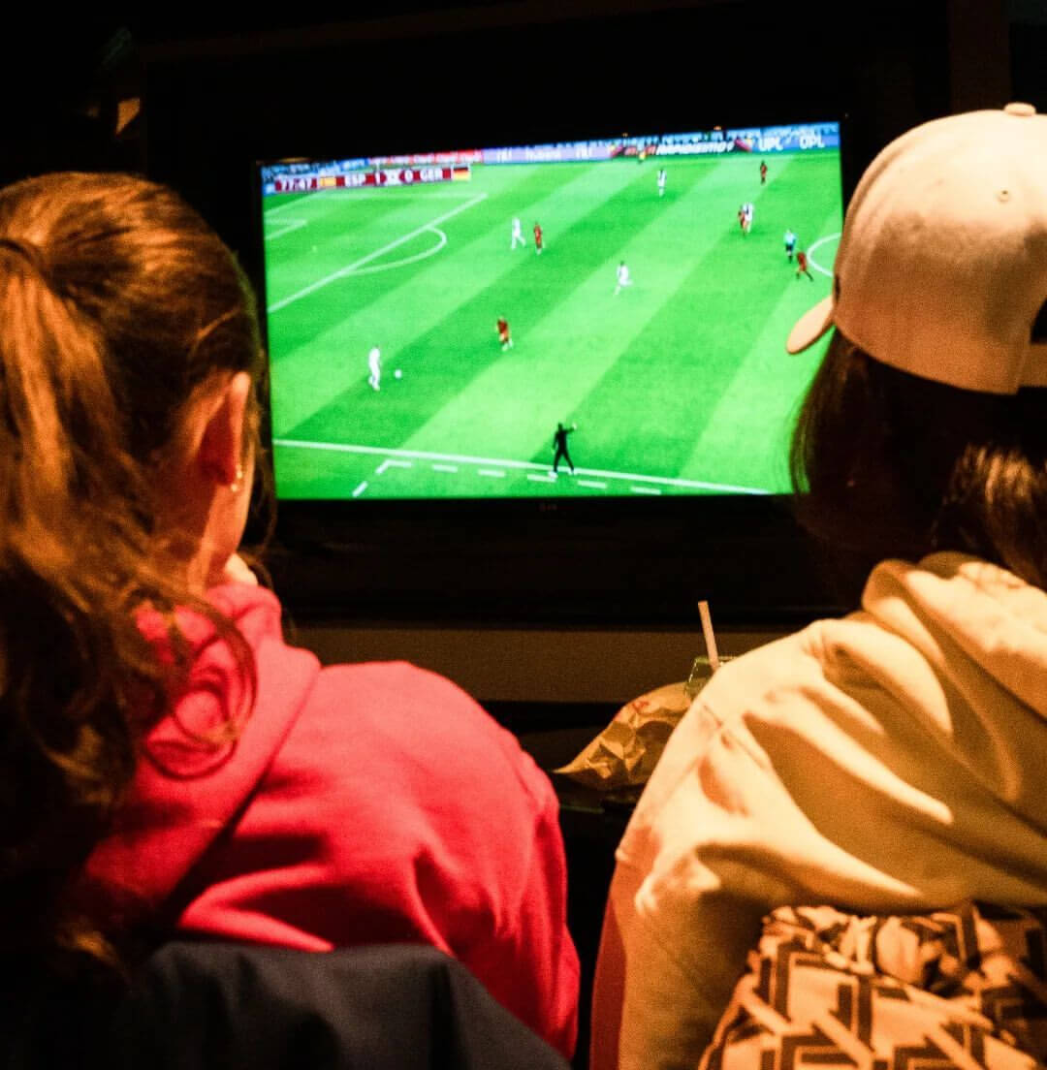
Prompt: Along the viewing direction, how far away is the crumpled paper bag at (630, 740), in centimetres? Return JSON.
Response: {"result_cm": 225.1}

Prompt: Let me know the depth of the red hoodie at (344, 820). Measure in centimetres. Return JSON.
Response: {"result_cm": 138.5}

